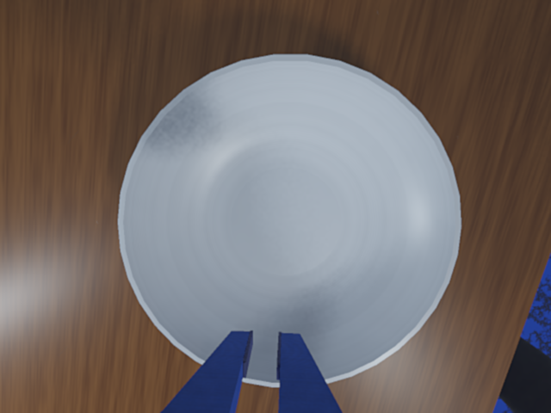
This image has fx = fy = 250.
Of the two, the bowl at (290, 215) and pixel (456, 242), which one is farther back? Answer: the bowl at (290, 215)
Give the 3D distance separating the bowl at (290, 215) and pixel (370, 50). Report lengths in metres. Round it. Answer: 0.12 m
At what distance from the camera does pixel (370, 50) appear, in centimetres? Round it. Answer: 17 cm
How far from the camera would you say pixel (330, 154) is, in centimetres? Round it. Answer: 17 cm
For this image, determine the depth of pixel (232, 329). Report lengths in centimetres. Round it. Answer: 18 cm
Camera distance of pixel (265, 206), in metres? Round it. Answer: 0.18 m
